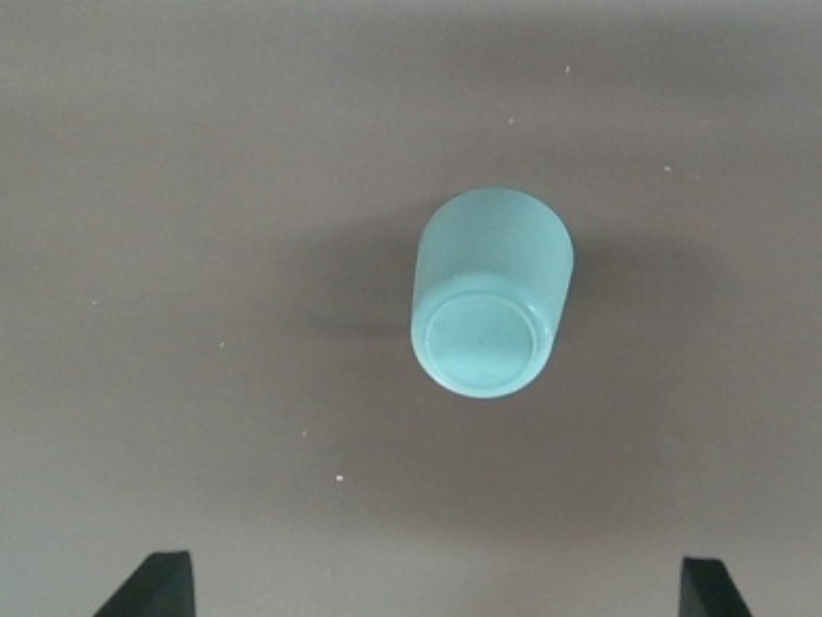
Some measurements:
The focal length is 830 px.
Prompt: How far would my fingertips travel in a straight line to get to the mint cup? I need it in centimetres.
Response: Roughly 18.7 centimeters.

